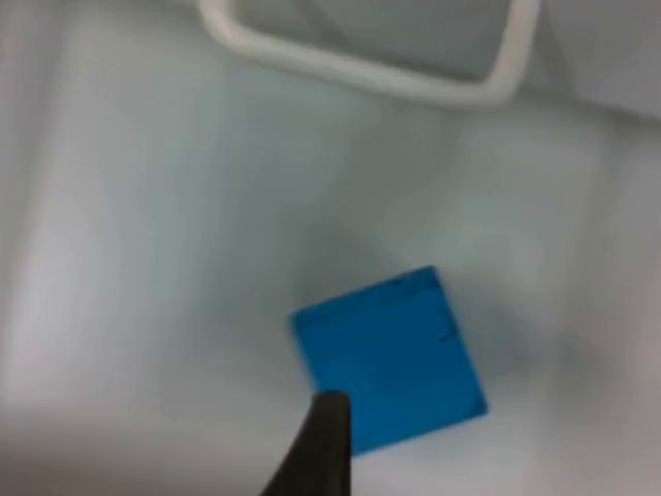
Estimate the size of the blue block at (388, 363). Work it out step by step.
Physical span ~ 4.8 cm
Endpoints: (363, 289), (413, 436)
Span in the image = sqrt((413 - 363)**2 + (436 - 289)**2) = 155 px
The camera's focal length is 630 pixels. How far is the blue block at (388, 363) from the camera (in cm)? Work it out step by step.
Depth = focal length * physical span / span in the image = 630 * 4.8 / 155 = 19.5 cm
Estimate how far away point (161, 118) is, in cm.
25.9
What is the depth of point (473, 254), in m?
0.27
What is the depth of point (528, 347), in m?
0.26
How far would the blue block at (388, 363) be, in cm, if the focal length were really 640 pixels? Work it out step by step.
Depth = focal length * physical span / span in the image = 640 * 4.8 / 155 = 19.8 cm
